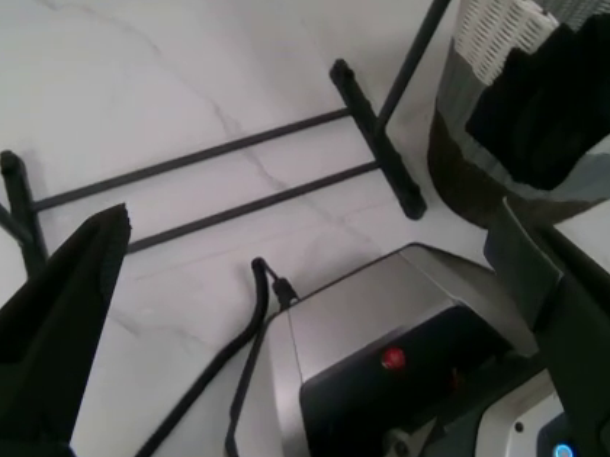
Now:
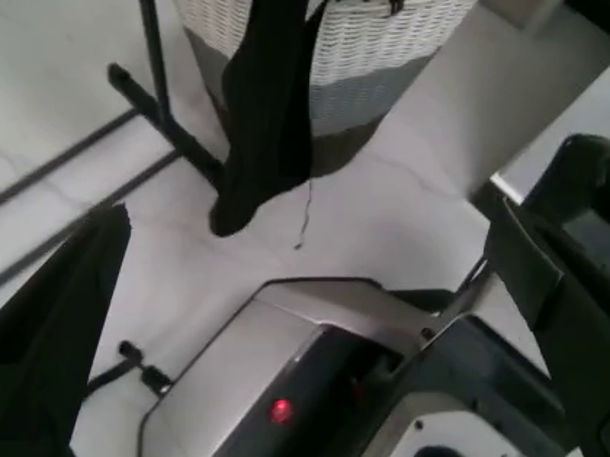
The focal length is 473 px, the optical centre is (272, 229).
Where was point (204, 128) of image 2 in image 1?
[407, 149]
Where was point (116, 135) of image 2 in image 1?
[323, 128]
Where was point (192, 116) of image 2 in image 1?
[400, 134]
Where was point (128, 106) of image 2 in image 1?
[342, 105]
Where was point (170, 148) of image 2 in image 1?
[371, 158]
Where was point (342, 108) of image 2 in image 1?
[584, 180]
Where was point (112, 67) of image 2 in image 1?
[338, 62]
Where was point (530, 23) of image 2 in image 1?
out of view
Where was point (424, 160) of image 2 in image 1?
out of view
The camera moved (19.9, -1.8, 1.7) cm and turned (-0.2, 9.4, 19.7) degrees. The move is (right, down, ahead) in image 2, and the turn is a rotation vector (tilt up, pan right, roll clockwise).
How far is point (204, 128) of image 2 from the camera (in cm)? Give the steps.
Same point in image 1: (407, 149)
Lens distortion: small
Without the rotation = (407, 149) rotated by (0.2, -9.4, -19.7) degrees = (294, 123)
Disparity in x = 294 − 204 = 90 px
Pixels from centre = 294 − 272 = 22 px
Depth = (focal length × move right − pixels from centre × move ahead) ÷ disparity = (473 × 19.9 − 22 × 1.7) ÷ 90 = (9412.7 − 37.4) ÷ 90 = 9375.3 ÷ 90 = 104.2 cm
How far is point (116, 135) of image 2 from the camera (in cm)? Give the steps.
Same point in image 1: (323, 128)
Lens distortion: small
Without the rotation = (323, 128) rotated by (0.2, -9.4, -19.7) degrees = (209, 128)
Disparity in x = 209 − 116 = 93 px
Pixels from centre = 209 − 272 = -63 px
Depth = (focal length × move right − pixels from centre × move ahead) ÷ disparity = (473 × 19.9 − (-63) × 1.7) ÷ 93 = (9412.7 − (-107.1)) ÷ 93 = 9519.8 ÷ 93 = 102.4 cm
